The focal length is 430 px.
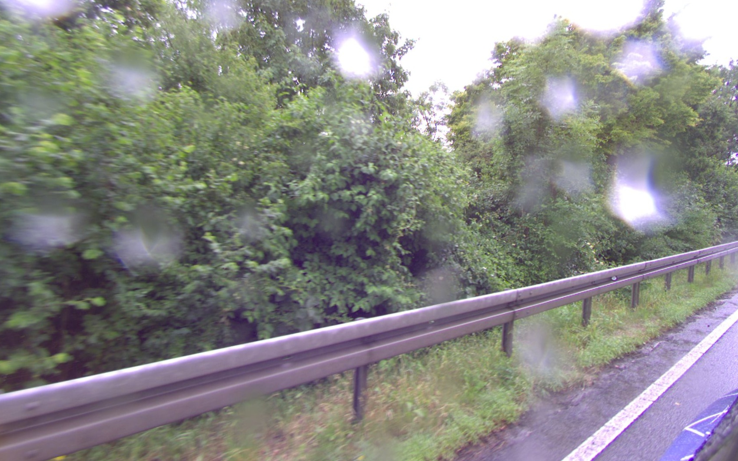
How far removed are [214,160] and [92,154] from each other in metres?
1.76

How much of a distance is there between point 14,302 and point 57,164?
161 inches

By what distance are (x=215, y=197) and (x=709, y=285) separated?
31.6ft

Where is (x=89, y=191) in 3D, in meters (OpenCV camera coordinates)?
(-2.48, -0.33, 3.72)

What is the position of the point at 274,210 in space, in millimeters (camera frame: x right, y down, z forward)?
(-932, -192, 4192)

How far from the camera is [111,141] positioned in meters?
3.21

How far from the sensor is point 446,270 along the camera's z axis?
562 centimetres

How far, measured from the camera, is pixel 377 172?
463 cm

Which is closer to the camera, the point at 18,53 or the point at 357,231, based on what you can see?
the point at 18,53

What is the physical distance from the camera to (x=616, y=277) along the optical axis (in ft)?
20.4

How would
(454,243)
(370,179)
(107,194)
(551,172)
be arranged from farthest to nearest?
(551,172), (454,243), (370,179), (107,194)

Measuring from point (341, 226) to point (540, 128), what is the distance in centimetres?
631

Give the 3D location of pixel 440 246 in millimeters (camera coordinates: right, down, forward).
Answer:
(928, 191, 5642)

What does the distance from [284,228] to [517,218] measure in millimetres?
5790

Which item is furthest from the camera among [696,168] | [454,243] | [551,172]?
[696,168]

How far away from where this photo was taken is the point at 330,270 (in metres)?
4.84

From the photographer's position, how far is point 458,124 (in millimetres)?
14562

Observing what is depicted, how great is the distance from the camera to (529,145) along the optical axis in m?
8.64

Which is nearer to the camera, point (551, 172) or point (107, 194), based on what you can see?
point (107, 194)

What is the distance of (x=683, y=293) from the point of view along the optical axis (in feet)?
26.4

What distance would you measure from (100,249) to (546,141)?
818 centimetres

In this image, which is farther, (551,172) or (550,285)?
(551,172)

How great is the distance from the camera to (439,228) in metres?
5.42
